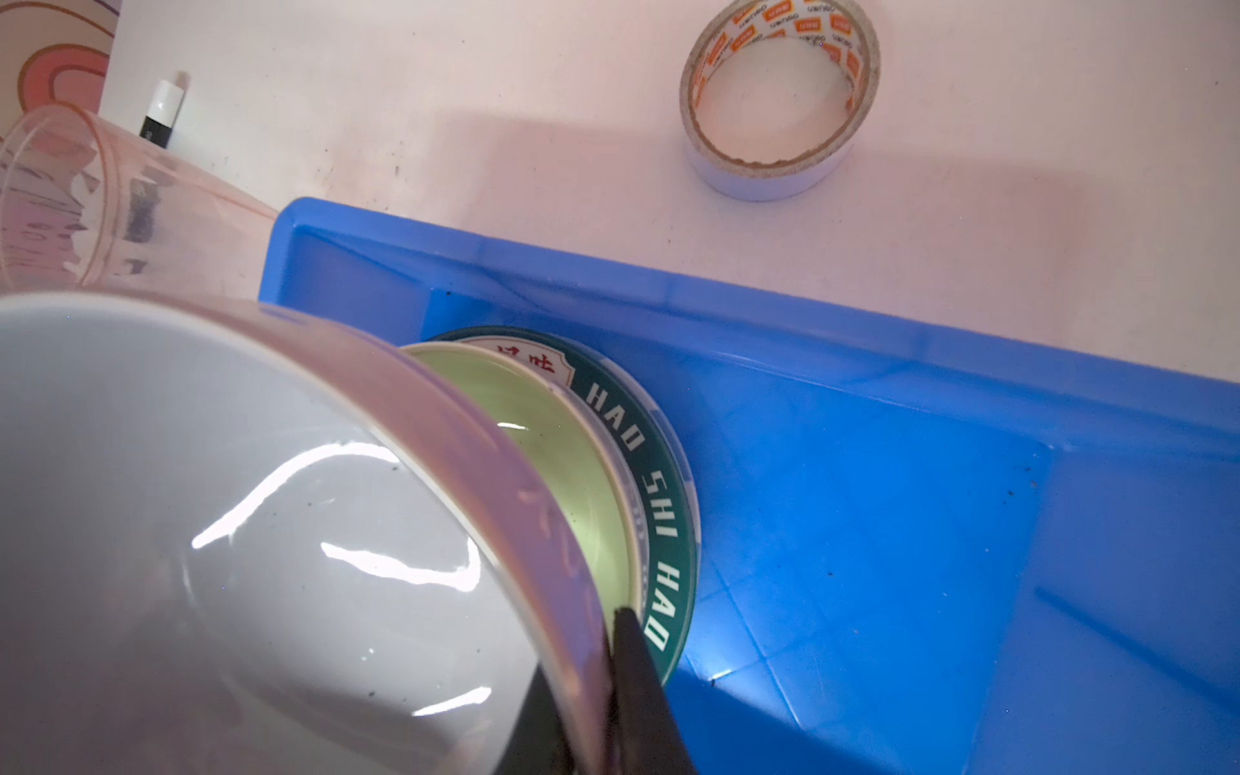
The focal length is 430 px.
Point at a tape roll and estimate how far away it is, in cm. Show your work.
Position in the image: (833, 25)
Edges: (679, 100), (872, 100)
Apparent span = 872 − 679 = 193 px
Actual span ≈ 8.7 cm
Depth = focal length × actual span ÷ apparent span = 430 × 8.7 ÷ 193 = 19.4 cm
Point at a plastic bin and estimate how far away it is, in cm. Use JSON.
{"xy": [971, 588], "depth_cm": 19.6}
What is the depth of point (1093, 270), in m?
0.191
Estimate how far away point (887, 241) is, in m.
0.213
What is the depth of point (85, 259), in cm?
16.6
